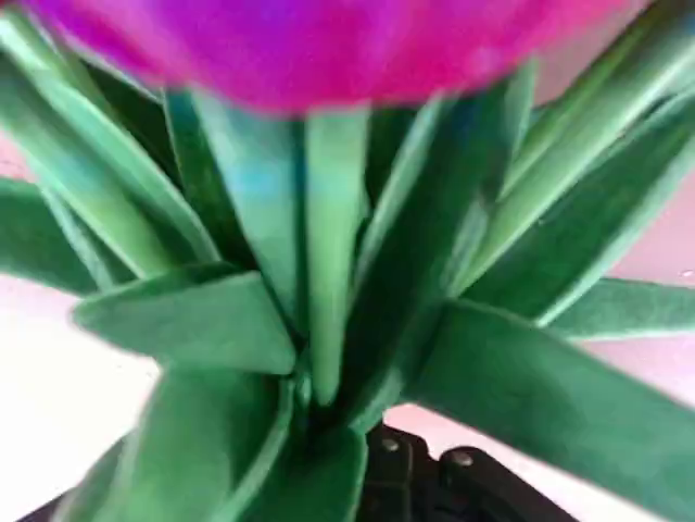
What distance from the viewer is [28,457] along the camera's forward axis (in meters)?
0.279

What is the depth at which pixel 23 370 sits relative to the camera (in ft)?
0.656

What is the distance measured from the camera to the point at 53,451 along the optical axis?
0.268m

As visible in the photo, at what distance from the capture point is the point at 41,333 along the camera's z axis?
0.581 feet

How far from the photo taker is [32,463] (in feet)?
0.944

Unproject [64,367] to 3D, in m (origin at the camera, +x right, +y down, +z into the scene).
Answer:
(-0.134, 0.047, 0.194)

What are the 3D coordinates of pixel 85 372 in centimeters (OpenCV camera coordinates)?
(-12.5, 5.0, 19.6)

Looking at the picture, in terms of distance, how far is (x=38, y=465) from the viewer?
11.34 inches

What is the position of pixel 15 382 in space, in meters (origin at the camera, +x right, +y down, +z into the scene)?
(-0.169, 0.059, 0.210)

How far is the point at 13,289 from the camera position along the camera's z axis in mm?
159

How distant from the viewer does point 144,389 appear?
20.1 cm

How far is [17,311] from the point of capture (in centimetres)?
16.8
